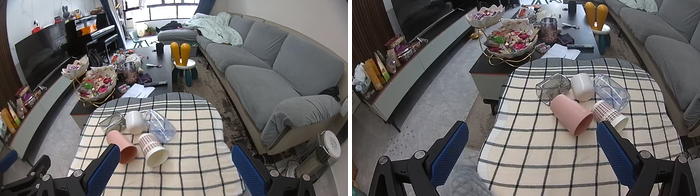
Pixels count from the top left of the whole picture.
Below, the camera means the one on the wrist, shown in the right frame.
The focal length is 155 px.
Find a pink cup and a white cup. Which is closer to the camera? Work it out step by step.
Pink cup: pixel (571, 115), depth: about 36.3 cm
White cup: pixel (583, 86), depth: about 43.8 cm
Compare the depths: 36.3 < 43.8
Closer: pink cup
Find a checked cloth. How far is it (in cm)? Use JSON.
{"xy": [547, 159], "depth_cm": 34.2}
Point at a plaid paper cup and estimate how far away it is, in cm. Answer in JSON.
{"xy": [608, 115], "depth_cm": 34.9}
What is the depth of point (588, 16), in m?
1.332
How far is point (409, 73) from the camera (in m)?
1.094
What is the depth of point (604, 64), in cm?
58.0
